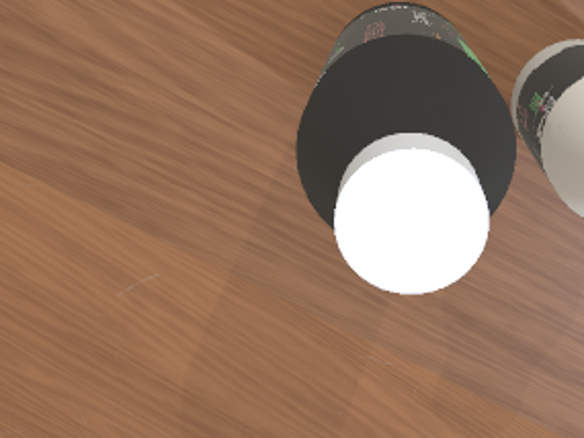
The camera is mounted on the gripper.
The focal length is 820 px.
Find the depth of the surface at column 476, row 242. -> About 15.8 centimetres.
Depth of the bottle located at column 406, row 181 from the viewer? -> Looks like 15.5 centimetres.
How far from the camera would you say the surface at column 44, row 111 is? -> Around 34.0 centimetres.
The surface at column 292, row 393 to the bottle located at column 406, row 181, how far? -> Approximately 23.5 centimetres.
More than 28 centimetres between the camera and the surface at column 292, row 393? Answer yes or no. -> Yes
What's the depth of the surface at column 414, row 314 in this frame? -> Around 35.2 centimetres.
Farther one, the surface at column 580, row 203 or the surface at column 306, row 226? -> The surface at column 306, row 226 is further.
Depth to the surface at column 398, row 62, please. -> It's about 19.1 centimetres away.
